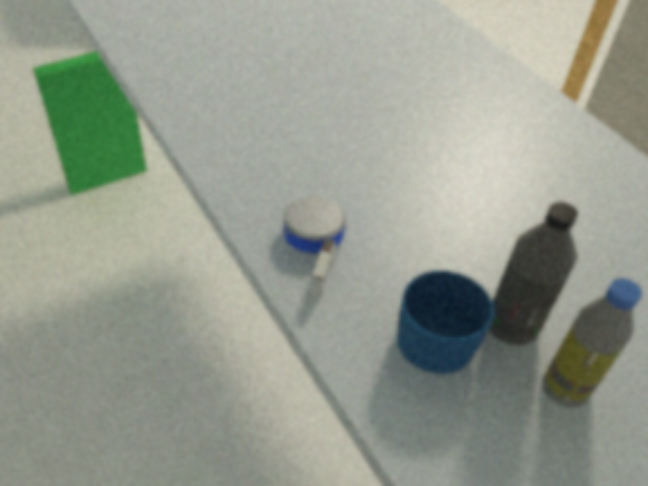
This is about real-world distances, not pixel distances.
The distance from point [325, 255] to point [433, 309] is 6.0 inches.
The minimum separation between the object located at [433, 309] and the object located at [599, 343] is 3.0 inches.
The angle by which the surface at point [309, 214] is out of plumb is 90 deg.
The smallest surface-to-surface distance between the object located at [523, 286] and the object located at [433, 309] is 0.8 inches.
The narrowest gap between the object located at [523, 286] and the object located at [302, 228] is 8.4 inches.
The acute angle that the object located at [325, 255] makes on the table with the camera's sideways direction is 76 deg.
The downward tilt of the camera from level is 46 deg.
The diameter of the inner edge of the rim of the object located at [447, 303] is 3.9 inches.
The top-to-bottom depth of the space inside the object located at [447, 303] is 2.6 inches.
